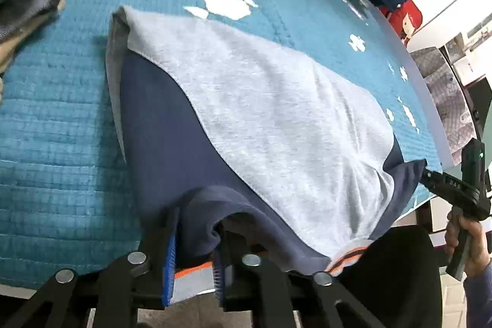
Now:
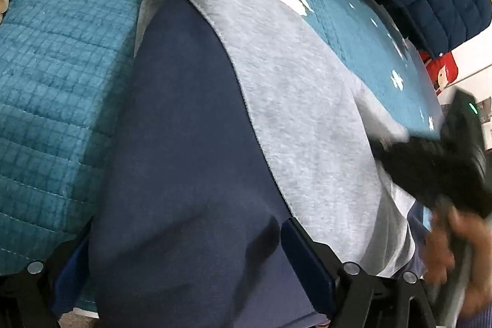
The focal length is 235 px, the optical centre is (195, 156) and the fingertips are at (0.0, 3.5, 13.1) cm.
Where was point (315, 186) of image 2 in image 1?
[268, 164]
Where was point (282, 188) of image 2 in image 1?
[239, 173]
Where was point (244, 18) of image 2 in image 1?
[187, 55]
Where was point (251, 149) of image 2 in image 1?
[209, 152]
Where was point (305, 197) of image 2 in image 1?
[261, 174]
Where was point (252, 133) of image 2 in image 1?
[209, 142]
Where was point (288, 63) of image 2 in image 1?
[225, 79]
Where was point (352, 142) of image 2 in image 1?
[296, 123]
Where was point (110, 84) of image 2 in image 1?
[100, 130]
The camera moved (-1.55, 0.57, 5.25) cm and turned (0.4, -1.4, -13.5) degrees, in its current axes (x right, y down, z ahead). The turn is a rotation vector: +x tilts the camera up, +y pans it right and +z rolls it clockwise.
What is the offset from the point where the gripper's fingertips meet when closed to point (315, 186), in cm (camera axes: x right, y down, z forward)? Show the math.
Match in image 1: (268, 164)
Lens distortion: too large to triangulate
Depth ≈ 13.2 cm
Right of the camera ≈ 7.5 cm
Down from the camera ≈ 1.9 cm
Offset = (right, down, depth) − fingertips = (7.5, 1.9, 13.2) − (0.0, 3.5, 13.1) = (7.5, -1.6, 0.1) cm
Between the fingers? no
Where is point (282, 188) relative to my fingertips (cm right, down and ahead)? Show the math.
Match in image 1: (239, 173)
Lens distortion: too large to triangulate
Depth ≈ 12.3 cm
Right of the camera ≈ 4.8 cm
Down from the camera ≈ 1.8 cm
Offset = (right, down, depth) − fingertips = (4.8, 1.8, 12.3) − (0.0, 3.5, 13.1) = (4.8, -1.7, -0.8) cm
Between the fingers? no
